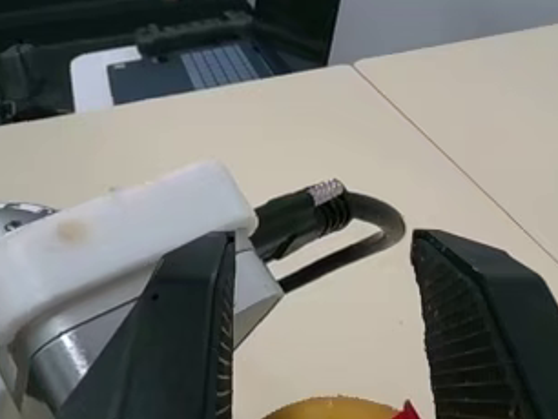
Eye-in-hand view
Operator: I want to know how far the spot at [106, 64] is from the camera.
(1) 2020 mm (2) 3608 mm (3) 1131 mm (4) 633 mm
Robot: 3
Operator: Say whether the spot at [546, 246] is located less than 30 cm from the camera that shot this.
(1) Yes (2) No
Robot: 2
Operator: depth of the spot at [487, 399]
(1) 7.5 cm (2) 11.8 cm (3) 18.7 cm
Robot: 1
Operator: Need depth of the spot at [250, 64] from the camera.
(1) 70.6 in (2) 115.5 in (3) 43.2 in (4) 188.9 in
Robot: 3
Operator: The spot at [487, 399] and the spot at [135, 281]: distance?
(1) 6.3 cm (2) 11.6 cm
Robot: 1
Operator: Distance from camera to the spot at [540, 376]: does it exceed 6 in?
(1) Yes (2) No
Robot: 2
